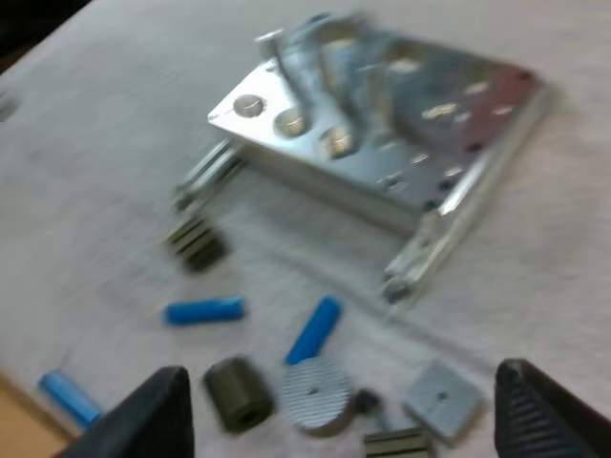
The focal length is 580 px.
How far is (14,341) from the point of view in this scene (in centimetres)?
51.2

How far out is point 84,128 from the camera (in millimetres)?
661

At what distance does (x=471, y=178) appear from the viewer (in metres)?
0.448

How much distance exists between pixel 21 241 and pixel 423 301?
0.396 metres

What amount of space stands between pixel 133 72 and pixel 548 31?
1.548 feet

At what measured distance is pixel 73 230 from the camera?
1.880ft

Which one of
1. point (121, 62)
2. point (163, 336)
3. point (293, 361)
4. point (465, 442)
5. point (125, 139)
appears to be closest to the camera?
point (465, 442)

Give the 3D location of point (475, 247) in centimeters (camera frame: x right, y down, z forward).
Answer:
(13.3, 0.8, 47.5)

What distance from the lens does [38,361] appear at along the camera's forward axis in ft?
1.623

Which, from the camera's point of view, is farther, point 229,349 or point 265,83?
point 265,83

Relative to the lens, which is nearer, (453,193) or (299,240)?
(453,193)

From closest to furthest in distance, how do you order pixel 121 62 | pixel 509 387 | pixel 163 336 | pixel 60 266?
1. pixel 509 387
2. pixel 163 336
3. pixel 60 266
4. pixel 121 62

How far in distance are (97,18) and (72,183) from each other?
0.991ft

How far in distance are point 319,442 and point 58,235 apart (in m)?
0.335

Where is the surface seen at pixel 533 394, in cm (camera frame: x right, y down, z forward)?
(3.7, 2.6, 9.7)

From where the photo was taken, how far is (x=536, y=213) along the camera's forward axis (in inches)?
19.01

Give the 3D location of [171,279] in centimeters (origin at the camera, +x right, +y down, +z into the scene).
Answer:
(-12.5, 3.6, 51.6)

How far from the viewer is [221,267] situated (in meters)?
0.513

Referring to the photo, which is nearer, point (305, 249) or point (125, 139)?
point (305, 249)

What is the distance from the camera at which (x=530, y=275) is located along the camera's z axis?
1.484 feet

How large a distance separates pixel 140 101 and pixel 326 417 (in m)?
0.443

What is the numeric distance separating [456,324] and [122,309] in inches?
11.10

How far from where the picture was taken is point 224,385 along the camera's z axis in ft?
1.354
